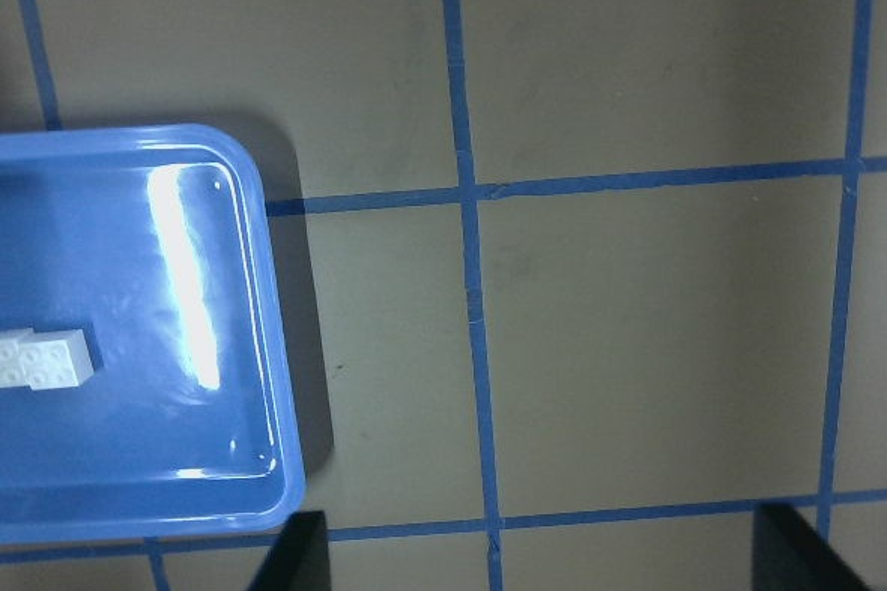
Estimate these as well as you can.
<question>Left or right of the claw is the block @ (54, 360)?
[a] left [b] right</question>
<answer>a</answer>
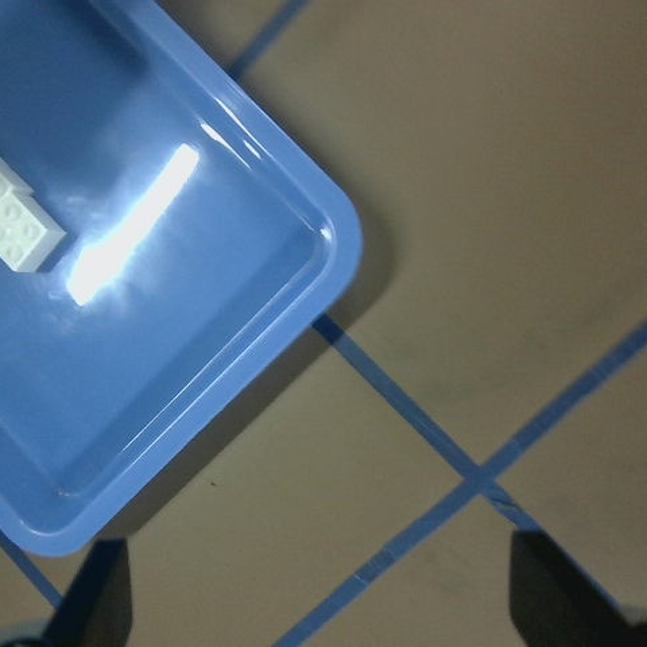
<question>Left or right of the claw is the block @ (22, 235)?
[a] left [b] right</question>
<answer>a</answer>
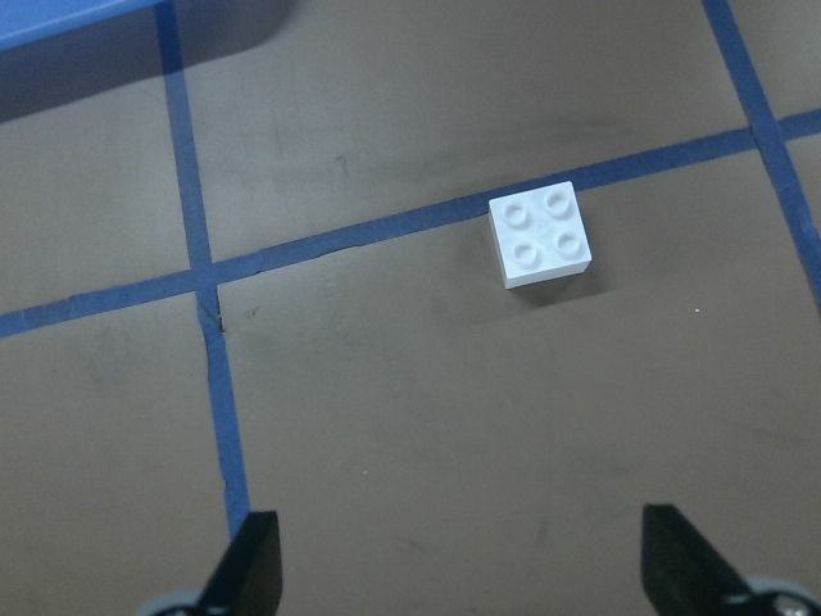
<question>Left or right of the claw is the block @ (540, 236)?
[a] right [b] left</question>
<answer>a</answer>
